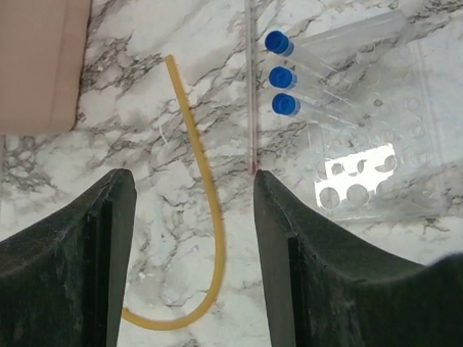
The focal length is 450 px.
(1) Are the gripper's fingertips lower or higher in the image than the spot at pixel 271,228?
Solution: higher
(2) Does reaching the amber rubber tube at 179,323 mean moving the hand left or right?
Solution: left
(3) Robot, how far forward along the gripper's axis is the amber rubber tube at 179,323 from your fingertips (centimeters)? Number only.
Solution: 3.6
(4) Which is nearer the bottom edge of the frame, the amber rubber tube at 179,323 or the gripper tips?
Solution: the amber rubber tube at 179,323
